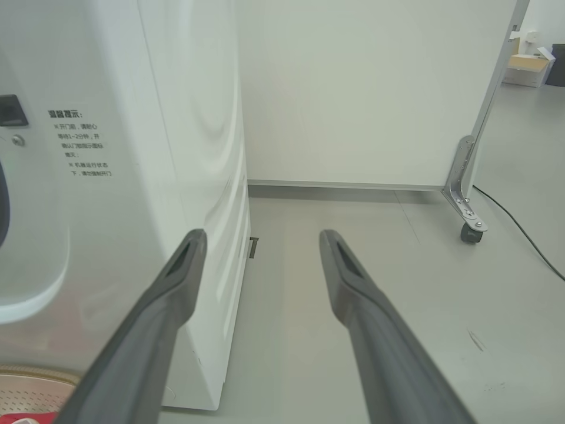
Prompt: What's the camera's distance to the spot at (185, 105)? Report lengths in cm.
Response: 27.6 centimetres.

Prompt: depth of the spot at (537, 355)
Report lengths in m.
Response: 0.547 metres.

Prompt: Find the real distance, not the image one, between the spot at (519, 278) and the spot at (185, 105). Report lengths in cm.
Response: 82.7 centimetres.

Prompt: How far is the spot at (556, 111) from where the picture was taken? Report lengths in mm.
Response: 1930 millimetres.

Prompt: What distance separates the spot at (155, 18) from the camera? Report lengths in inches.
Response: 8.3 inches.

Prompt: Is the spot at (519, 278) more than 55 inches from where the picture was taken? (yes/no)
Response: No.

